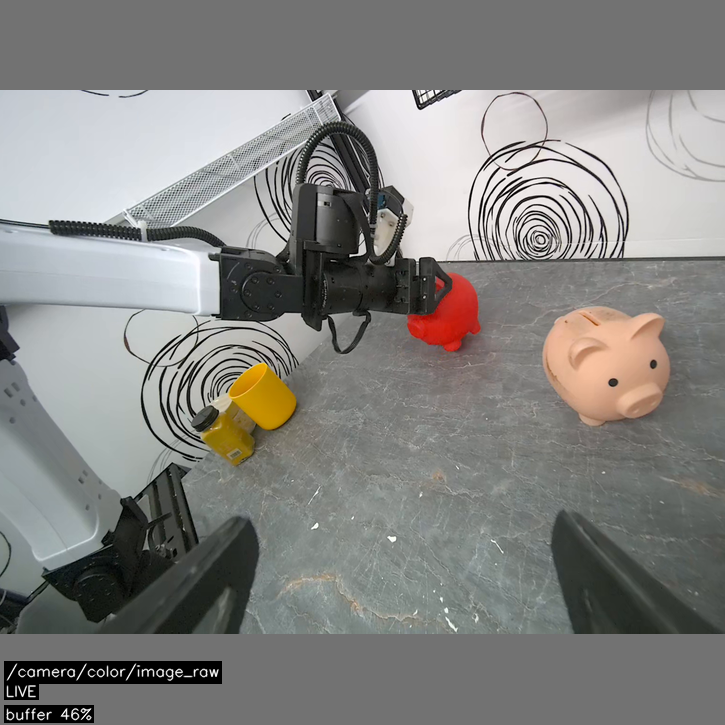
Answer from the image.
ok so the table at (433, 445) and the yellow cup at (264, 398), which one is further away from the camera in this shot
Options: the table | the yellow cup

the yellow cup

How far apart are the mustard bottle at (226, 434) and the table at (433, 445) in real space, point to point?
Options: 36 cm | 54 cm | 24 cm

36 cm

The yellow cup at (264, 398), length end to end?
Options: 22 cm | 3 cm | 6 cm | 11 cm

11 cm

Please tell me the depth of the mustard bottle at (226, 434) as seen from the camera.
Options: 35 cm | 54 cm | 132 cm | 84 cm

54 cm

